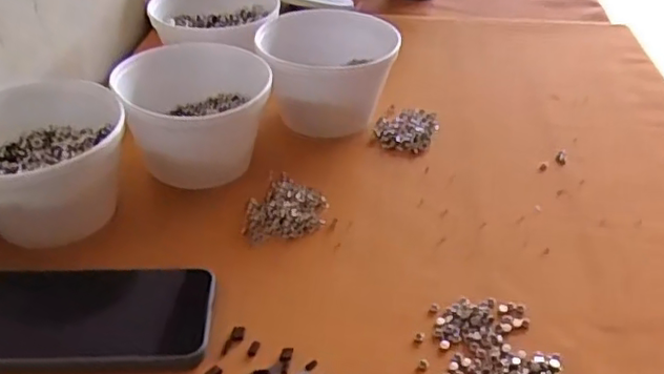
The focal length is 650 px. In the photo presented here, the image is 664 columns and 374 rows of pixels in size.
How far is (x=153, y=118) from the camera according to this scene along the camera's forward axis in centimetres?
47.7

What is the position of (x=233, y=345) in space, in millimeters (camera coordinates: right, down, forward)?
(-61, 99, 405)

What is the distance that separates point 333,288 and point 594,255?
0.195 metres

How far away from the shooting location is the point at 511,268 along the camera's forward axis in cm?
46.9

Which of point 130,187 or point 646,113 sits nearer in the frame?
point 130,187

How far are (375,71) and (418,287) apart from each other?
0.646ft

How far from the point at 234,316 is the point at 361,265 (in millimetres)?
100

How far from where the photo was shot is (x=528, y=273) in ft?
1.522

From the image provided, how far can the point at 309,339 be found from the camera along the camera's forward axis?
406 millimetres

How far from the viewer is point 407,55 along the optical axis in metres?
0.704

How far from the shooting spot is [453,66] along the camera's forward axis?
69.8cm

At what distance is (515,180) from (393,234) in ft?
0.411

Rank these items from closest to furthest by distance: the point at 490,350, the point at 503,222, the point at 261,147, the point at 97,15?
the point at 490,350, the point at 503,222, the point at 261,147, the point at 97,15

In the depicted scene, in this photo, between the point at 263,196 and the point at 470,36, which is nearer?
the point at 263,196

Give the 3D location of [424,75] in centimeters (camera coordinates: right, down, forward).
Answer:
(9.6, -11.5, 67.0)

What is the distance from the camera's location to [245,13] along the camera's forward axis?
0.697m

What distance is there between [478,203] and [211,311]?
230 millimetres

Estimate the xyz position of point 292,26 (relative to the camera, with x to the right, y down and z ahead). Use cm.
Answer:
(-3.9, -15.8, 64.3)

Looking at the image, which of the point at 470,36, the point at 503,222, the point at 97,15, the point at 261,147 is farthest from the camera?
the point at 470,36

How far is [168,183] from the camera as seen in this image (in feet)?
1.758

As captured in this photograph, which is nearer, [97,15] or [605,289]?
[605,289]

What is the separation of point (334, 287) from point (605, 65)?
45.1cm

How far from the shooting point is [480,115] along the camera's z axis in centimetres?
62.5
